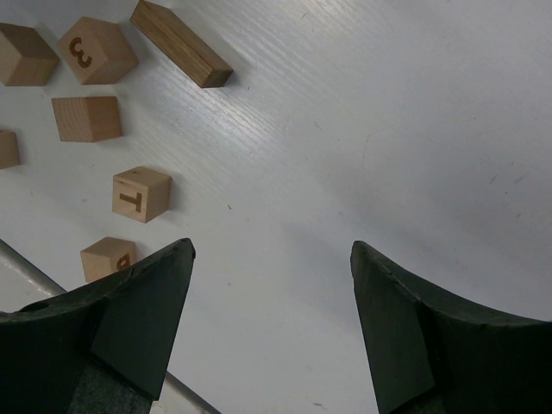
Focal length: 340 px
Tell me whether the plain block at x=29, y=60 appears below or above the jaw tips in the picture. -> The plain block at x=29, y=60 appears above the jaw tips in the picture.
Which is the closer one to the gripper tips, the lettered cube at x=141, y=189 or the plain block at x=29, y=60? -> The hand is nearer to either the lettered cube at x=141, y=189 or the plain block at x=29, y=60, and that one is the lettered cube.
